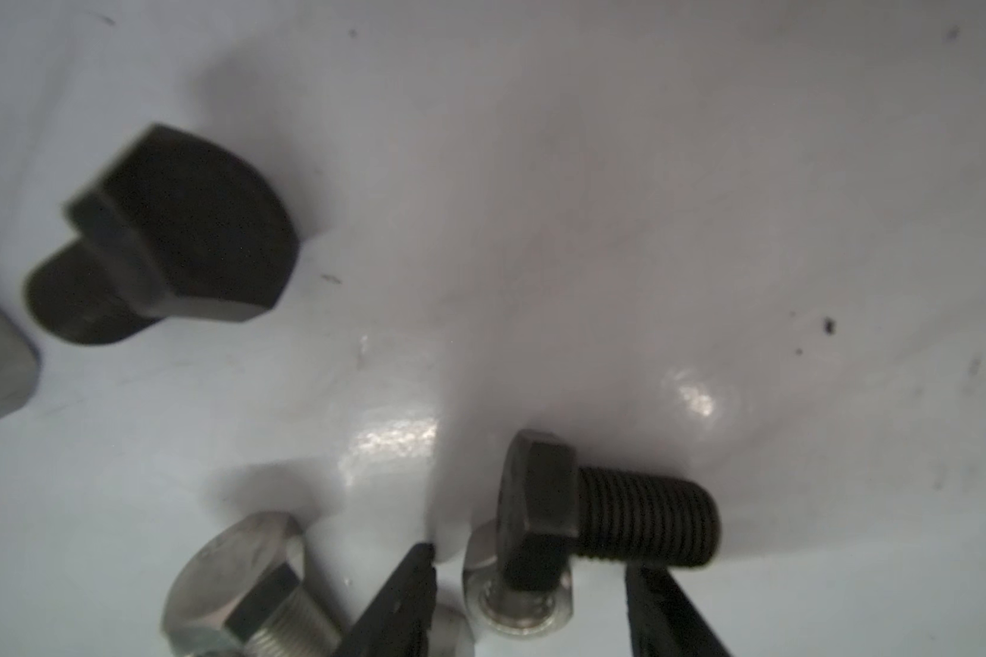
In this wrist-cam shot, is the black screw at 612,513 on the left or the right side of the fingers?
right
